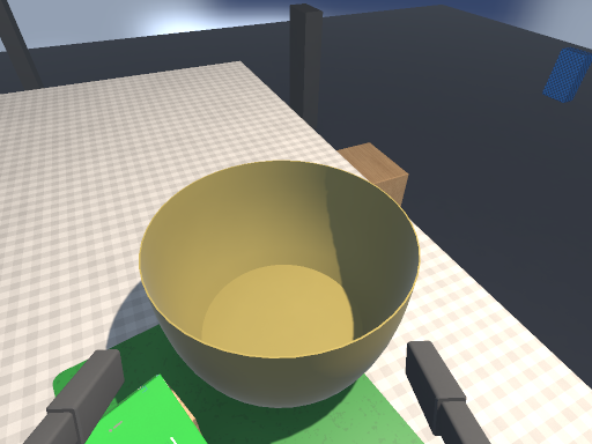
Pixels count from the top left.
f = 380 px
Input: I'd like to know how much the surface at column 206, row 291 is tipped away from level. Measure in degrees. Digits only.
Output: 63
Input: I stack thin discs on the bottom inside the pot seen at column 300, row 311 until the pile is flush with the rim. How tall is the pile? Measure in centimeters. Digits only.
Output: 11
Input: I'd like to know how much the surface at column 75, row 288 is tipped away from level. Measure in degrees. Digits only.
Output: 0
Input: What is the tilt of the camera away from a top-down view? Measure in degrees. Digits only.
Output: 49
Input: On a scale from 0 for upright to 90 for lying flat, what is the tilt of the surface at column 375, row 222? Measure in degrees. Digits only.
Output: 4
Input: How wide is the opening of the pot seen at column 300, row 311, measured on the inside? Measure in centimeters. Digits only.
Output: 19
